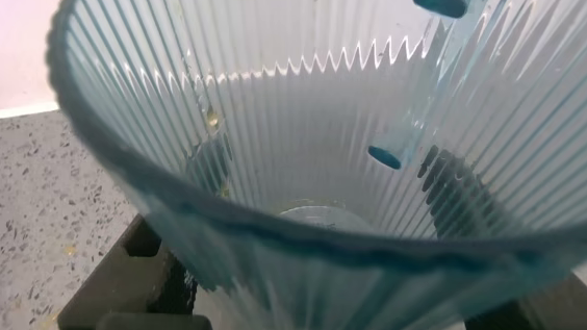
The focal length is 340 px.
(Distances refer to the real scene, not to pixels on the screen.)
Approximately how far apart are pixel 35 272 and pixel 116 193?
5.1 centimetres

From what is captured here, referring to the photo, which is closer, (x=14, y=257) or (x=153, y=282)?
(x=153, y=282)

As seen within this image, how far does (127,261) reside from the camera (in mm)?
75

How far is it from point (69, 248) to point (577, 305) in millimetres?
194

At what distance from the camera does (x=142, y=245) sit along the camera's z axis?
8.0cm

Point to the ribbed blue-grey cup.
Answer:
(327, 220)

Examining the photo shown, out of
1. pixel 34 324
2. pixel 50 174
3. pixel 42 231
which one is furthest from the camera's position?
pixel 50 174

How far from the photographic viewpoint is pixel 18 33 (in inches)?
7.40

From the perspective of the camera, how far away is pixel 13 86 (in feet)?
0.683

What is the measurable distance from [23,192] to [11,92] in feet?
0.239

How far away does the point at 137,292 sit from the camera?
6.8 centimetres

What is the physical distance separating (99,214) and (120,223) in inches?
0.51

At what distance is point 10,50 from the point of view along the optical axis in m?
0.193

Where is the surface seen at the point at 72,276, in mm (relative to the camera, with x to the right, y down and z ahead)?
(-104, 52, 156)

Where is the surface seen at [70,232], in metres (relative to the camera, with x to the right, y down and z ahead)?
(-0.113, 0.034, 0.169)

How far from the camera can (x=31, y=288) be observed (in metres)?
0.152

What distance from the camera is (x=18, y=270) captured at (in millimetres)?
157

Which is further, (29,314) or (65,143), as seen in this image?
(65,143)
